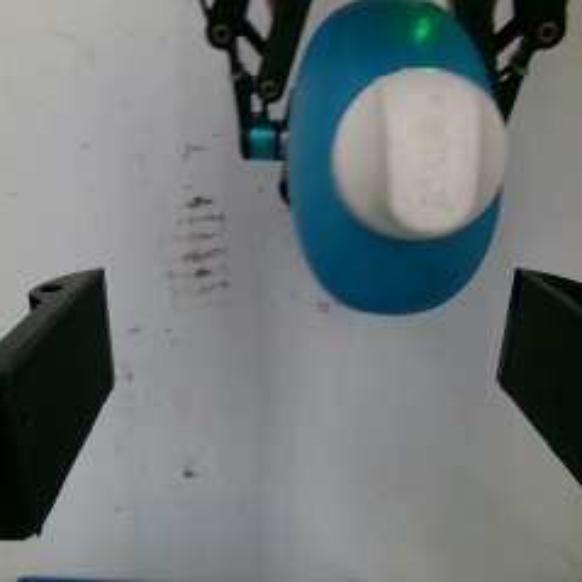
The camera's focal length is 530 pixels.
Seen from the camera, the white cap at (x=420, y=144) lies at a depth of 3.7 inches.
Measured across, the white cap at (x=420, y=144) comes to 1.3 inches.
